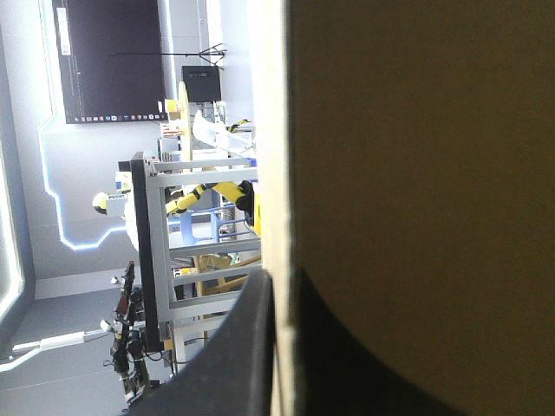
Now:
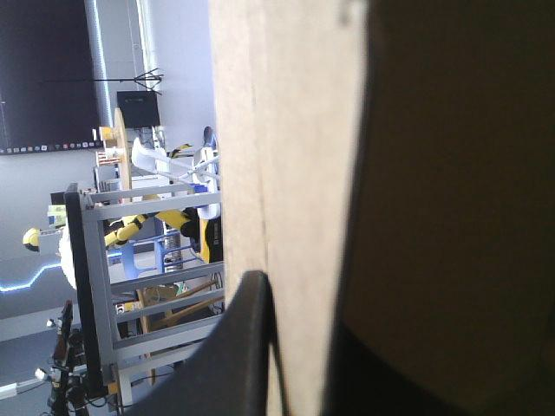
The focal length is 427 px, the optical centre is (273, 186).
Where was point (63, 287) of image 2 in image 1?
[127, 249]
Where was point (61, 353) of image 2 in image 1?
[123, 308]
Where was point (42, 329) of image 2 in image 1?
[107, 286]
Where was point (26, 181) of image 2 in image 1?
[97, 149]
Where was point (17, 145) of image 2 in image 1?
[90, 114]
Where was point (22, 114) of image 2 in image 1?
[95, 85]
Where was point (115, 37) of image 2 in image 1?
[183, 12]
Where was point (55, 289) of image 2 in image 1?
[120, 251]
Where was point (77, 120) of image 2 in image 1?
[144, 92]
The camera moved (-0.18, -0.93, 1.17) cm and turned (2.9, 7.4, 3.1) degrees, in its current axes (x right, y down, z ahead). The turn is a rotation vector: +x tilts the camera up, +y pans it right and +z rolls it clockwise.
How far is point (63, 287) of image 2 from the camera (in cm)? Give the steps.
Match in image 1: (127, 249)
Lens distortion: small
Corrected for the turn = (127, 249) rotated by (-2.9, -7.4, -3.1) degrees = (65, 285)
Shift in x = 65 − 63 = 2 px, too small to triangulate
Estimated depth ≈ 496.4 cm
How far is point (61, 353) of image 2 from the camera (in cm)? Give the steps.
Match in image 1: (123, 308)
Lens distortion: small
Corrected for the turn = (123, 308) rotated by (-2.9, -7.4, -3.1) degrees = (63, 350)
Shift in y = 350 − 353 = -3 px, too small to triangulate
Estimated depth ≈ 256.6 cm
